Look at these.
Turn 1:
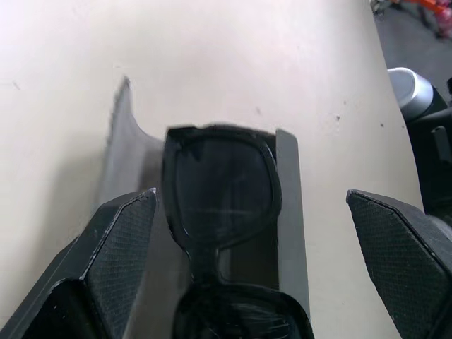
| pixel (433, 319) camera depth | 0.060m |
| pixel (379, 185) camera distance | 0.195m |
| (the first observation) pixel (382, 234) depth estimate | 0.080m |
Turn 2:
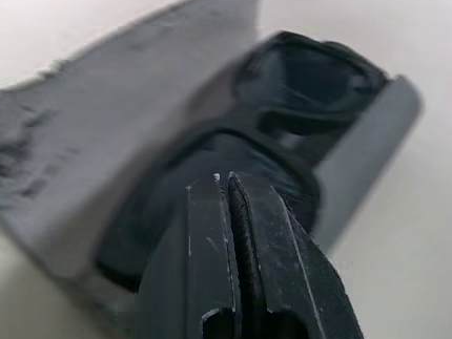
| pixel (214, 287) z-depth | 0.062m |
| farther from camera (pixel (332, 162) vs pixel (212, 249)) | Pixel (332, 162) |
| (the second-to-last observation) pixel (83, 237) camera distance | 0.066m |
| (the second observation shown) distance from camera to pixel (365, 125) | 0.166m |
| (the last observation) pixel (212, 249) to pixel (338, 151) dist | 0.100m |
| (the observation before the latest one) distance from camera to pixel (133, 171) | 0.148m |
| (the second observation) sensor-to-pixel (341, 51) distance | 0.173m |
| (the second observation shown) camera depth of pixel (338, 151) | 0.156m |
